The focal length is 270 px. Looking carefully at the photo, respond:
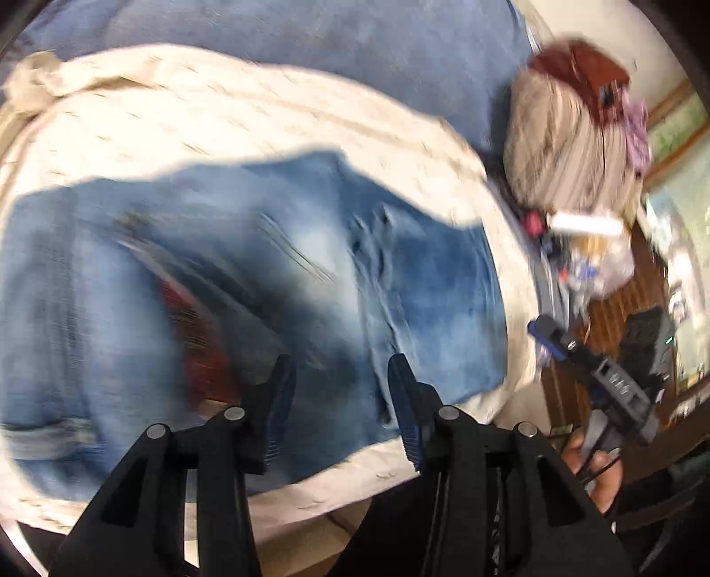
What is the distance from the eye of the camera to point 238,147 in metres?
0.198

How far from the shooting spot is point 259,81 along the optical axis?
259 mm

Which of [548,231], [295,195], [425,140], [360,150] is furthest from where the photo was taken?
[548,231]

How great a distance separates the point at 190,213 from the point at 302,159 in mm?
108

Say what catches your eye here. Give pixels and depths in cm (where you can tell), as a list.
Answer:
- plastic bag (599, 262)
- cream cloth (222, 111): 20.7 cm
- striped pillow (573, 151)

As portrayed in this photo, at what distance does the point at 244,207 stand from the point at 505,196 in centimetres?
60.3

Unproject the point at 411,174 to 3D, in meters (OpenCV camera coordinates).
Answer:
(0.083, -0.148, 0.314)

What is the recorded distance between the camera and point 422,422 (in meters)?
0.074

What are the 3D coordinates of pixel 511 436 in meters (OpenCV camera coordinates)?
(0.052, 0.045, 0.066)

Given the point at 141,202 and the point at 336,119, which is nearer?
the point at 141,202

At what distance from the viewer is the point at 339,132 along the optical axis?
28.2 centimetres

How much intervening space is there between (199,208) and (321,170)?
11.0 centimetres

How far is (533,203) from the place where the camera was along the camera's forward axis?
1.738ft

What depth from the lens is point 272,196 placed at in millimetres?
181

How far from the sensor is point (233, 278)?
15.0 cm

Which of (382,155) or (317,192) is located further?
(382,155)

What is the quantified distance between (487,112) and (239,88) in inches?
23.69

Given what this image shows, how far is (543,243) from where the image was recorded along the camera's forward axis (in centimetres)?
54.3
